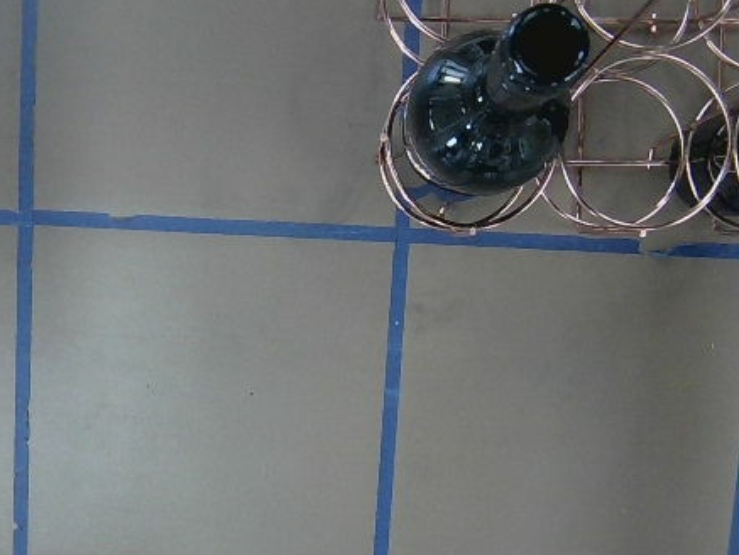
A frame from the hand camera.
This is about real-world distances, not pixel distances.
What is the distance between the spot at 648,271 and the spot at 271,545, measured point to point? Reply in plain English.
=> approx 30.9 cm
Report the point-to-point distance between the spot at 521,428 and the spot at 105,518. Reply in plain English.
=> I get 28.6 cm.
Estimate the camera's range to the spot at 105,518. Reply in plain English.
=> Somewhere near 51.7 cm.
Depth estimate for the spot at 648,271, please. Reply in plain English.
=> Close to 51.3 cm.
Could you estimate how far the spot at 271,545 is from the camera? Reply in plain English.
=> Maybe 52.0 cm.
How far does the spot at 298,222 lie from the point of view of this shot? Reply in plain English.
=> I'd estimate 50.7 cm.
